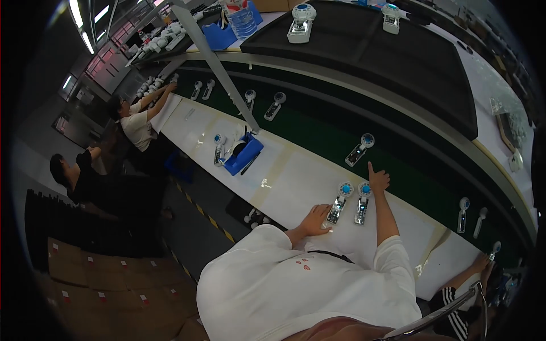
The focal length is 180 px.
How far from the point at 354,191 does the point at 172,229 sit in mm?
1891

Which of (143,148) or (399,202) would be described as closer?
(399,202)

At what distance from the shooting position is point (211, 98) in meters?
1.06

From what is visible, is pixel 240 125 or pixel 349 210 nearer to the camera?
pixel 349 210

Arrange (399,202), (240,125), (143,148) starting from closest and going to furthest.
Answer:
(399,202) → (240,125) → (143,148)

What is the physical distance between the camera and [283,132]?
2.720ft

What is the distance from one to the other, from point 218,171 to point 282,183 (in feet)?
1.11

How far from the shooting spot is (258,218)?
1384 mm

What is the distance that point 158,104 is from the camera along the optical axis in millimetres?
1109

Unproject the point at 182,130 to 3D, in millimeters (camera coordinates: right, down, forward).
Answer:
(-652, -249, 1033)

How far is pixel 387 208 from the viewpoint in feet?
1.49

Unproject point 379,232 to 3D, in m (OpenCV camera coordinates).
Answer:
(0.284, 0.183, 0.412)

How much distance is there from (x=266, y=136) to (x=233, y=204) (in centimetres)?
86.2

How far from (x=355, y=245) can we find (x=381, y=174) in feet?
0.94

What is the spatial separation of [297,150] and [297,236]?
14.79 inches

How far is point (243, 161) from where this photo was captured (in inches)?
31.18

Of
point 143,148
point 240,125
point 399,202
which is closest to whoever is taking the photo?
point 399,202

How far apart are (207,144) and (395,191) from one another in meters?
0.97

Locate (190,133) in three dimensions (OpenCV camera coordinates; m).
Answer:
(-0.573, -0.220, 1.007)

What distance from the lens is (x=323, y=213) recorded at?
2.104ft

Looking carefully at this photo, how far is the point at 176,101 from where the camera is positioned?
1.14 meters

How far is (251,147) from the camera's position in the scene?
0.77 metres

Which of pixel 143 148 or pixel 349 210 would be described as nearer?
pixel 349 210
